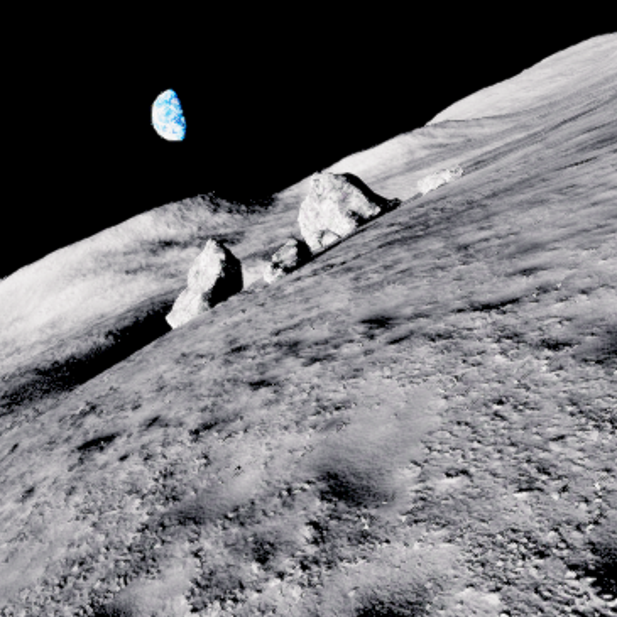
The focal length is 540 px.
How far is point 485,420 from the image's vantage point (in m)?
4.19

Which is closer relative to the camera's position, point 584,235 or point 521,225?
point 584,235

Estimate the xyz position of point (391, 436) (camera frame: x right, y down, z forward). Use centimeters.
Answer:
(74, 110, 468)

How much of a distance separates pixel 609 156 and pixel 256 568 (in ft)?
39.4

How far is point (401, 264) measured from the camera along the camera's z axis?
11.4m

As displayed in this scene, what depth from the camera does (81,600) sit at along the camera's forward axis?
190 inches

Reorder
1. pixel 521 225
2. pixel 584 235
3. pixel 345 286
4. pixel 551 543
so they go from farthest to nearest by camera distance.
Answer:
pixel 345 286, pixel 521 225, pixel 584 235, pixel 551 543

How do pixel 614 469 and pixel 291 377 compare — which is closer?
pixel 614 469

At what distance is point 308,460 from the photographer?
5077 millimetres

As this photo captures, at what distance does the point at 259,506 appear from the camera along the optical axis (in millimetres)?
4785

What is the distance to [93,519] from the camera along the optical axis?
20.9 feet

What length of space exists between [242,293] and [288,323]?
1563 centimetres

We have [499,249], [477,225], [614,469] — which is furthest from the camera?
[477,225]

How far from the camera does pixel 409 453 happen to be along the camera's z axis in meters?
4.29

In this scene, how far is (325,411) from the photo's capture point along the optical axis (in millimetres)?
5903

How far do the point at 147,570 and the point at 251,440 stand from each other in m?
1.75

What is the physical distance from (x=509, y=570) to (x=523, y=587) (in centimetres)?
13

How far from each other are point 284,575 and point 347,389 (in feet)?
8.58

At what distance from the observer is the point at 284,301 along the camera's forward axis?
15.2m

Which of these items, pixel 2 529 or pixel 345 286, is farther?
pixel 345 286

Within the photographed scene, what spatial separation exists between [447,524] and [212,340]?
1208cm

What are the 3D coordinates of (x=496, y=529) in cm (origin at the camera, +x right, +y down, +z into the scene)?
(110, 128, 311)

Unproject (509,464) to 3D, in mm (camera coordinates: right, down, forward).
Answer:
(1367, 1046, 3569)
